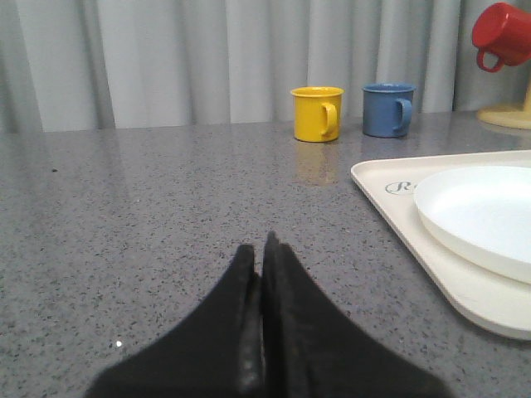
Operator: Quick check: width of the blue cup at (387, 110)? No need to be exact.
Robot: 8 centimetres.
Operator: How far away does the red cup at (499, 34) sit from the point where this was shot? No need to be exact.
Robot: 58 centimetres.
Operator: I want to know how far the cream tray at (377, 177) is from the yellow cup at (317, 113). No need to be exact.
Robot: 17 centimetres.
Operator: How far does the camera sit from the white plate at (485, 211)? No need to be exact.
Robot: 36 centimetres.
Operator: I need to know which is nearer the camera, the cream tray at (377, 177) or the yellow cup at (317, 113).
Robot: The cream tray.
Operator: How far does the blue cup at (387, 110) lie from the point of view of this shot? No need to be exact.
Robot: 59 centimetres.
